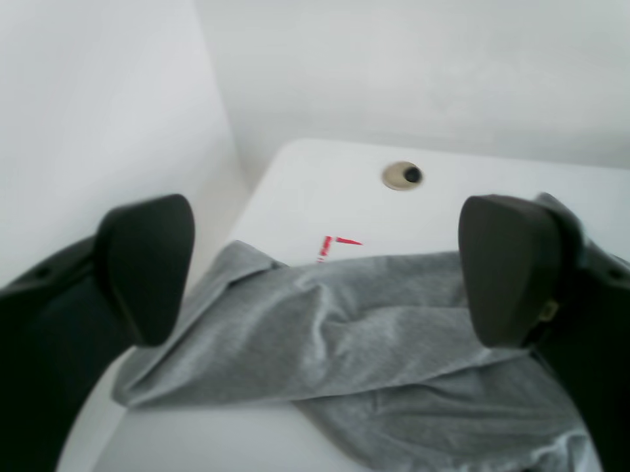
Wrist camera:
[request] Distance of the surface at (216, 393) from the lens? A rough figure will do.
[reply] 37 cm
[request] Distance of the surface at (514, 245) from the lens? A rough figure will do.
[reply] 7 cm
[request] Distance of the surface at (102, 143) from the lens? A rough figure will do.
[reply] 54 cm
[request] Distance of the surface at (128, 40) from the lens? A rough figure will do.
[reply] 54 cm
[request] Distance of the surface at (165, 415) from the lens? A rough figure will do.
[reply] 37 cm
